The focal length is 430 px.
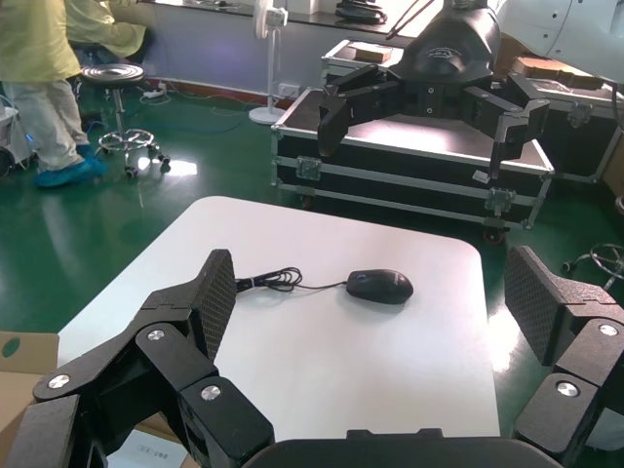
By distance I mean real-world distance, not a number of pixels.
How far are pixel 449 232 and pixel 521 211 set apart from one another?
13.63 inches

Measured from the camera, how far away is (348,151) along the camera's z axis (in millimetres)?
1940

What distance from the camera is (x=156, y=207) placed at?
6.990ft

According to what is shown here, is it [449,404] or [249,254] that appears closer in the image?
[449,404]

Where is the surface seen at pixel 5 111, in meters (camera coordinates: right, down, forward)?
(-1.526, -0.612, 2.226)

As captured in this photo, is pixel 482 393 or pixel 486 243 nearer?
pixel 482 393

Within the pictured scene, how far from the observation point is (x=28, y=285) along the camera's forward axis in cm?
166.2

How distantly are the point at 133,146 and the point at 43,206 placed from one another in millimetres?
540

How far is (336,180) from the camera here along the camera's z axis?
2037mm

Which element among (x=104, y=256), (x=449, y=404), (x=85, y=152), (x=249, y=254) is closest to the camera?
(x=449, y=404)

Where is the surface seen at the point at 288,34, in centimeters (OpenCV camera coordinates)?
(-16.7, -144.4, 309.7)

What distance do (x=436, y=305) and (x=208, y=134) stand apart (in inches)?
99.33

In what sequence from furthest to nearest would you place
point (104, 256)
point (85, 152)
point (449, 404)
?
point (85, 152) → point (104, 256) → point (449, 404)

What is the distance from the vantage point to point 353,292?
674 mm

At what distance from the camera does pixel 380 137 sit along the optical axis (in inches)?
78.07

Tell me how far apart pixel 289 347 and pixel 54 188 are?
7.014 ft

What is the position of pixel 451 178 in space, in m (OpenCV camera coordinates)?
(0.646, -0.254, 1.915)

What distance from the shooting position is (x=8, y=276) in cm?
170.0

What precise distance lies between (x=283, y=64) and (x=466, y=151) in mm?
1833

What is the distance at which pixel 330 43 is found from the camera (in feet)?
10.079

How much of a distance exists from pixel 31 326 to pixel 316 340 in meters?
1.326

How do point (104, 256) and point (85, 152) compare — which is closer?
point (104, 256)

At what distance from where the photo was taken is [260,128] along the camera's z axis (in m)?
3.019
